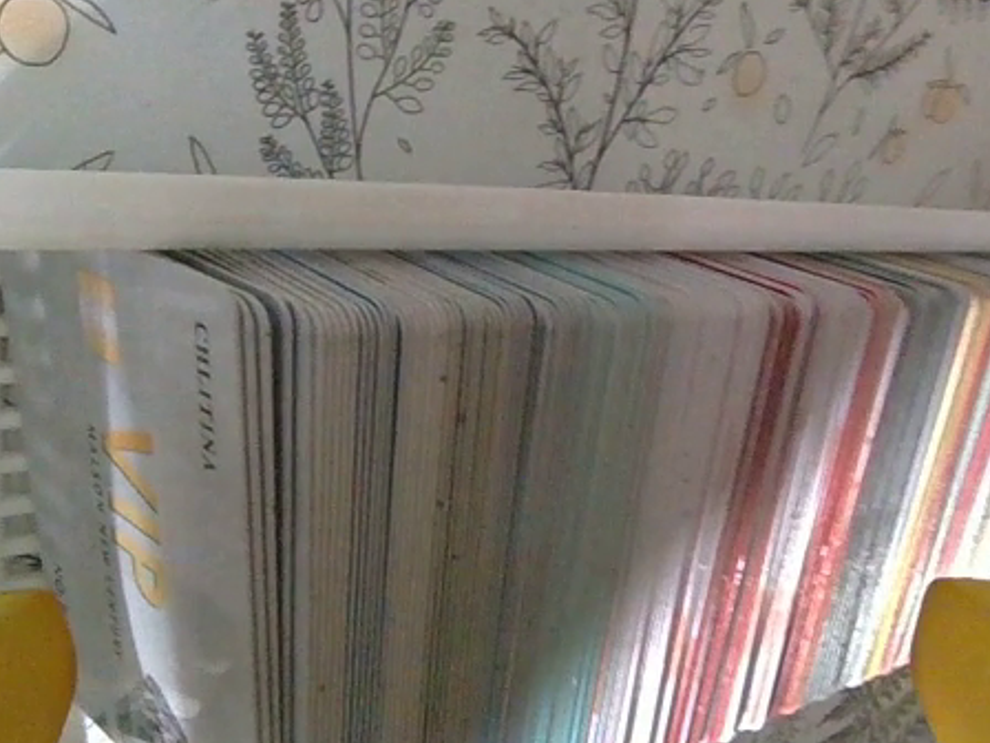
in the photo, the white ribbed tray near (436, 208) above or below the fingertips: above
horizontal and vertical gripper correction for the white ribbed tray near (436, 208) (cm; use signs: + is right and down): [-0.7, -3.7]
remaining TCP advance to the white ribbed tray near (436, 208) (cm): 3.1
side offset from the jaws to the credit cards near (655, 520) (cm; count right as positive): 2.3
